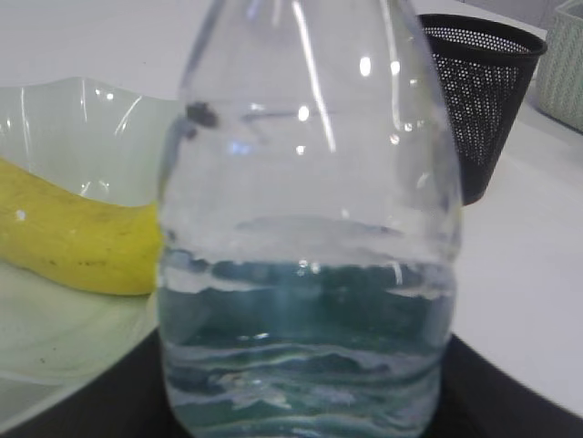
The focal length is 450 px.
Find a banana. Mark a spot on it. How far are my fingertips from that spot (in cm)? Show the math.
Where the fingertips would meet: pixel (300, 322), depth ≈ 12.0 cm
Banana: pixel (89, 245), depth ≈ 19.1 cm
Forward = object depth − fingertip depth = 19.1 − 12.0 = 7.1 cm
Right of the fingertips ≈ -8.8 cm
Down from the fingertips ≈ -1.4 cm
Total distance = √(forward² + right² + down²) = √(7.1² + (-8.8)² + (-1.4)²) = 11.4 cm
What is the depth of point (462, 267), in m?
0.249
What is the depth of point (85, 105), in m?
0.268
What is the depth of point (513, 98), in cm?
26.4
